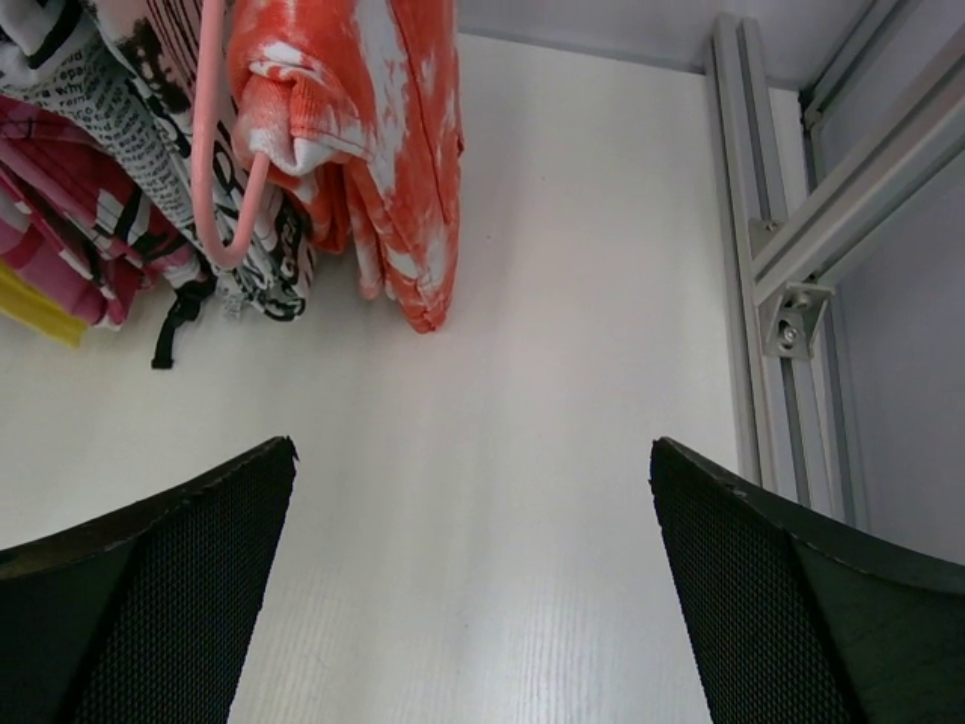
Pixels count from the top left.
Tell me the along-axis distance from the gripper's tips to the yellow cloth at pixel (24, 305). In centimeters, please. Still 18.2 centimeters.
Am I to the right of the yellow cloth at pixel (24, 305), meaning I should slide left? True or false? True
